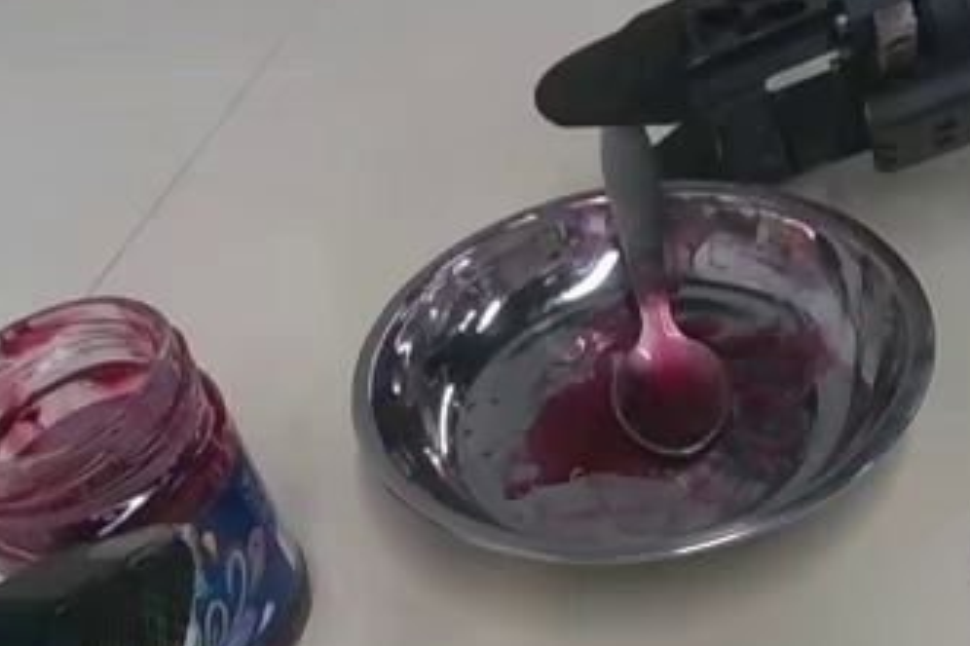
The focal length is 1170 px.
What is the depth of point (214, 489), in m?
0.230
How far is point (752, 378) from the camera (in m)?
0.291
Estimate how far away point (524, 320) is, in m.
0.315
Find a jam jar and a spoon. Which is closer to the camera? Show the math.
Jam jar: pixel (62, 393), depth ~ 23.4 cm
Spoon: pixel (670, 396), depth ~ 29.2 cm
Compare the depths: 23.4 < 29.2
Closer: jam jar
